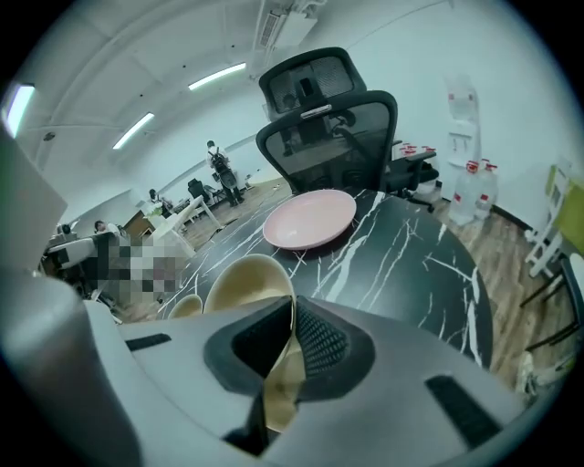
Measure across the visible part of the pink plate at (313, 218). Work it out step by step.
Physical size ≈ 23.6 cm
Edge pixels: (264, 236), (355, 203)
Size in the image = √((355 − 264)² + (236 − 203)²) = 97 px
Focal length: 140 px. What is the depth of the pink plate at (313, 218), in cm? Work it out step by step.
Distance = focal length × physical size ÷ size in the image = 140 × 23.6 ÷ 97 = 34.1 cm
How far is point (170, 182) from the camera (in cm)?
329.5
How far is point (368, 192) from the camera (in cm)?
38.4
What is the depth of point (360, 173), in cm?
52.3
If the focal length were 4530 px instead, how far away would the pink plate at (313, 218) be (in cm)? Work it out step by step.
Distance = focal length × physical size ÷ size in the image = 4530 × 23.6 ÷ 97 = 1102.1 cm
